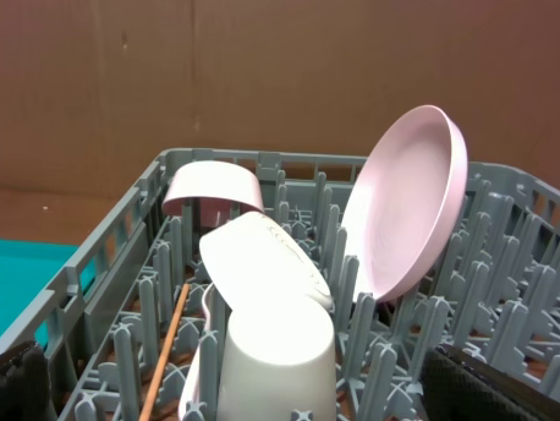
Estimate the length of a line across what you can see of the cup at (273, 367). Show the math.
Physical span: about 5.9 cm
Edges: (223, 367), (334, 367)
Apparent span = 334 - 223 = 111 px
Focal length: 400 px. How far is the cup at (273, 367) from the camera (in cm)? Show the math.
Depth = focal length * physical span / apparent span = 400 * 5.9 / 111 = 21.3 cm
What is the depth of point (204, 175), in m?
0.421
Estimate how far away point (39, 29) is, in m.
0.568
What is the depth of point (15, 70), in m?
0.598
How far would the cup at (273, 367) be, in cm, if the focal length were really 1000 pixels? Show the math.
Depth = focal length * physical span / apparent span = 1000 * 5.9 / 111 = 53.2 cm
